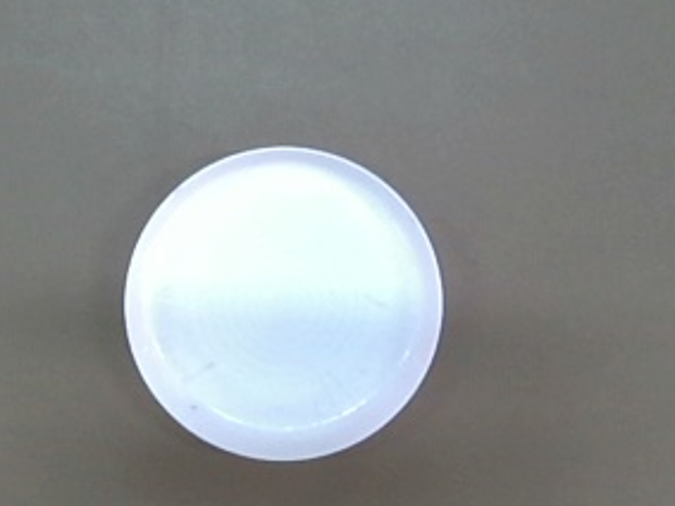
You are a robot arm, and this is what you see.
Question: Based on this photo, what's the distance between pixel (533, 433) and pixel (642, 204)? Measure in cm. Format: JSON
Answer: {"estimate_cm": 15.2}

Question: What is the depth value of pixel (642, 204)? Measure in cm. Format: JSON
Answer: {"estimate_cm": 56.0}

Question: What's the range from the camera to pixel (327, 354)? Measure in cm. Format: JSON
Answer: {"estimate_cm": 54.9}

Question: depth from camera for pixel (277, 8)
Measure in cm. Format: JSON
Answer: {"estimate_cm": 53.4}

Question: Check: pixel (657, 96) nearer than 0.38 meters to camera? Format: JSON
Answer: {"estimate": false}

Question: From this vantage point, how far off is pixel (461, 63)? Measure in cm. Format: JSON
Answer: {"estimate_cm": 54.5}

